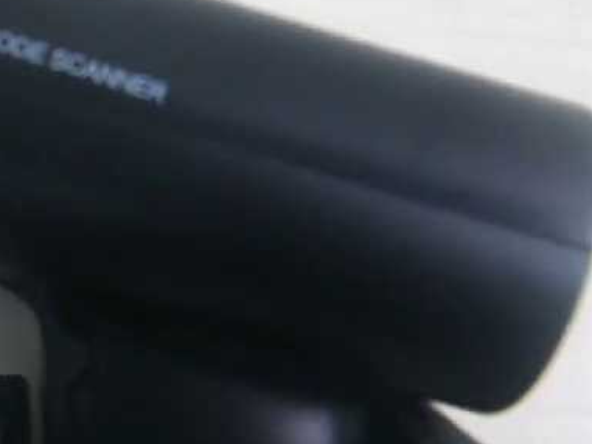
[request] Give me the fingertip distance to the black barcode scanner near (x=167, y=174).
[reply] Distance is 5.1 cm.
